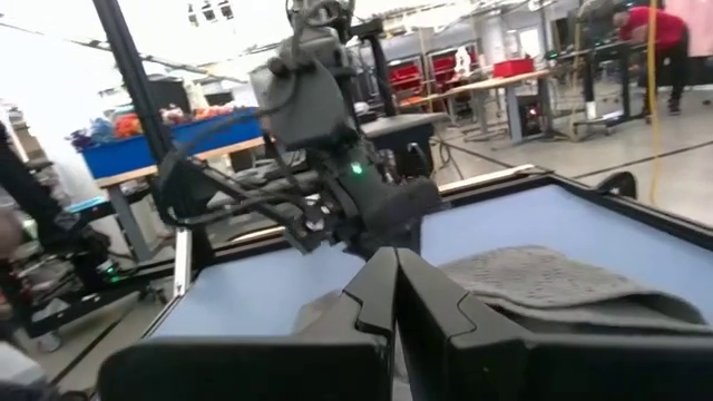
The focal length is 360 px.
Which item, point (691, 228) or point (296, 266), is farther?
point (296, 266)

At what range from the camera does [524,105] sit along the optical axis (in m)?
4.414

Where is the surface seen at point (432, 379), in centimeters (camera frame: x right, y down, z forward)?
(1.4, 3.4, 6.9)

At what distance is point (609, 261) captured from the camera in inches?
17.20

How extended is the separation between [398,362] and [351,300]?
0.882 feet

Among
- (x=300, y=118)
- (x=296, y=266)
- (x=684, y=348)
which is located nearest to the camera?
(x=684, y=348)

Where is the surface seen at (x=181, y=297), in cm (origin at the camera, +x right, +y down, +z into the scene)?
(-32.5, 17.5, 65.5)

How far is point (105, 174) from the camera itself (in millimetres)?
1743

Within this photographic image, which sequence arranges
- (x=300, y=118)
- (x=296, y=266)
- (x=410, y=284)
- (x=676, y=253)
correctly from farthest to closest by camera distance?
(x=296, y=266) → (x=676, y=253) → (x=300, y=118) → (x=410, y=284)

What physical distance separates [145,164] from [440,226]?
1642 mm

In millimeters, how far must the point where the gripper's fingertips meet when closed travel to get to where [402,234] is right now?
216

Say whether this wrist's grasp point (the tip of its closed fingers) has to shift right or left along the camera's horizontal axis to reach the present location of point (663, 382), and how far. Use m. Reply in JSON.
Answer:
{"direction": "right", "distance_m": 0.019}

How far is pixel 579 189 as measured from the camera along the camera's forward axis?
0.640m

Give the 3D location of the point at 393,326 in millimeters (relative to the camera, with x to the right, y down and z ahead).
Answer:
(7, 24, 70)

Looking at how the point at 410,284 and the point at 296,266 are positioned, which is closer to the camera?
the point at 410,284

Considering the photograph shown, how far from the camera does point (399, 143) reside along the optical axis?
49.39 inches

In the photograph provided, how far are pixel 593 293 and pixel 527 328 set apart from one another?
70 millimetres

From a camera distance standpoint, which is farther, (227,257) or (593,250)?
(227,257)

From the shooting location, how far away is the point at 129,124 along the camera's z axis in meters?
1.787

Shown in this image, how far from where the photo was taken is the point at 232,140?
2461 millimetres

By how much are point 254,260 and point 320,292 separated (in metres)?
0.269

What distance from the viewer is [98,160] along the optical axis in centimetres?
172.0

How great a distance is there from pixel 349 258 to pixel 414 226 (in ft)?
1.060

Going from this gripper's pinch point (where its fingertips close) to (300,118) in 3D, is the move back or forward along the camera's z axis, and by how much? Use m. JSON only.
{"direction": "forward", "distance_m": 0.181}

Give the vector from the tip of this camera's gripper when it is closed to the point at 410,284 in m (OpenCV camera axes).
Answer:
(0.001, 0.000, -0.026)

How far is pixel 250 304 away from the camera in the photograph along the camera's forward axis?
0.568 meters

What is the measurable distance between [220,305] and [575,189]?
0.660 metres
